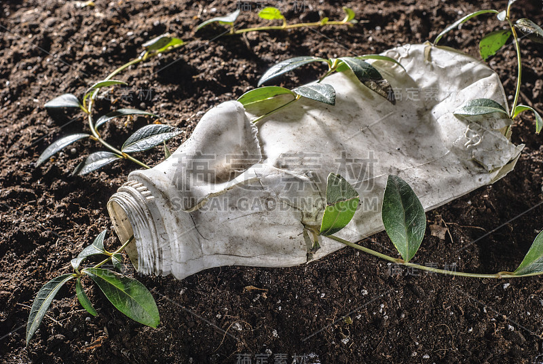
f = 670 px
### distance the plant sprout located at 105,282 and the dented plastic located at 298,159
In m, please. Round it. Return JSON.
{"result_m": 0.10}

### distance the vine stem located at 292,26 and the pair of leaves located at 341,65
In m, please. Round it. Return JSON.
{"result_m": 0.09}

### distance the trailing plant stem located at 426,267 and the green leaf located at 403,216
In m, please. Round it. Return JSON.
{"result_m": 0.03}

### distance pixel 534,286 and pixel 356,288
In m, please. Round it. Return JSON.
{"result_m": 0.09}

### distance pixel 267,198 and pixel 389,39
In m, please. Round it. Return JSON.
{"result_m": 0.19}

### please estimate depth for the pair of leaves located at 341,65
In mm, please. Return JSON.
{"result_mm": 347}

